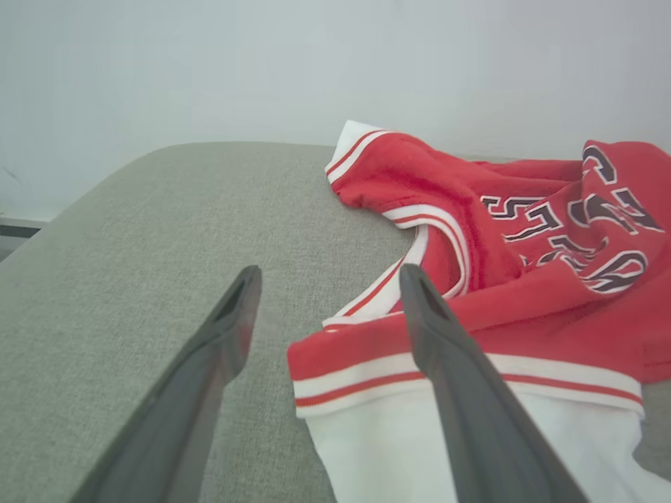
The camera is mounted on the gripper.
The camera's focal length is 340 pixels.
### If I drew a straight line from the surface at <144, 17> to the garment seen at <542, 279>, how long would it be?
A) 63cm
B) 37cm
A

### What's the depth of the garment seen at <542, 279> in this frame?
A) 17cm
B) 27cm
A

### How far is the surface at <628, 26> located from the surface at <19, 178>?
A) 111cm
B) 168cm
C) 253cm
A

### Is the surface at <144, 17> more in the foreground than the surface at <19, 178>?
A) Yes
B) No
A

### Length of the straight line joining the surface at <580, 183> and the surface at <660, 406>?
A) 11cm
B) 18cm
B

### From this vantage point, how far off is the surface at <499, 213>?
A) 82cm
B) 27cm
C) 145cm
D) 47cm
B

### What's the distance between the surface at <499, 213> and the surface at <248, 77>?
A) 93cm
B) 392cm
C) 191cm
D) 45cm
D

